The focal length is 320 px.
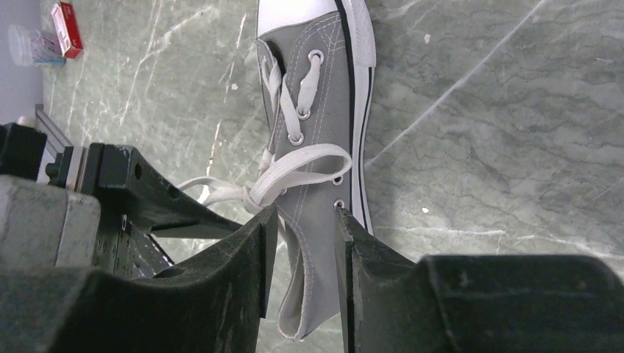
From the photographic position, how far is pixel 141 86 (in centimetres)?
39.3

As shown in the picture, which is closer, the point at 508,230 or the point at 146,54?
the point at 508,230

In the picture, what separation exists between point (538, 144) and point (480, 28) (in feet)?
0.23

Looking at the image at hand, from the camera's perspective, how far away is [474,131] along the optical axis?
186mm

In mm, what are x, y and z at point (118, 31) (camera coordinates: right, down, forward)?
(-255, -184, 405)

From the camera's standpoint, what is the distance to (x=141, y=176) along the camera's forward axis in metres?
0.15

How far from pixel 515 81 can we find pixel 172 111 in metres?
0.33

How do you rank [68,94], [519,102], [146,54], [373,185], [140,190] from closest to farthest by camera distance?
[140,190]
[519,102]
[373,185]
[146,54]
[68,94]

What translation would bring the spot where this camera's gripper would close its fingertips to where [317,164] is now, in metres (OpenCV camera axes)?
(0.006, -0.025, 0.041)

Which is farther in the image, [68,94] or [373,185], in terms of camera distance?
[68,94]

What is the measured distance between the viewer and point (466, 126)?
0.618ft

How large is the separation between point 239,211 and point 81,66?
38.9cm

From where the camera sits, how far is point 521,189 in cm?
17.7

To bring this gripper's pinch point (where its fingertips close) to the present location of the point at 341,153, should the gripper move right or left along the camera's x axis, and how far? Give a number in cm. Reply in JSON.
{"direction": "right", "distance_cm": 1.9}

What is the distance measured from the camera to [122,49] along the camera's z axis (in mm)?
407

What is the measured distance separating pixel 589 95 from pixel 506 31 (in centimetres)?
5.2

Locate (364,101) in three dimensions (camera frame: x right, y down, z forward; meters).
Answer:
(0.030, -0.048, 0.206)

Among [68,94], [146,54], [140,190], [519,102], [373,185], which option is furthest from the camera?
[68,94]

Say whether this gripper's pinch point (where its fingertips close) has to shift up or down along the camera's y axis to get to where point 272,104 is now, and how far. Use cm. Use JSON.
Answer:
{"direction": "up", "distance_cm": 6.5}

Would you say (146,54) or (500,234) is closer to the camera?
(500,234)

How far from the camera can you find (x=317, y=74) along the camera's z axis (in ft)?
0.61

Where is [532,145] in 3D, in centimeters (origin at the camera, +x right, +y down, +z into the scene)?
(11.6, -1.6, 17.1)

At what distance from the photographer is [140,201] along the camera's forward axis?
152 mm

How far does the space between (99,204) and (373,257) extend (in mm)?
120

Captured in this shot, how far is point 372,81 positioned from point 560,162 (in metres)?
0.12

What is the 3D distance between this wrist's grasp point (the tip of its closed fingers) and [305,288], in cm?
7.0

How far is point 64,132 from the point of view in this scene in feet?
1.89
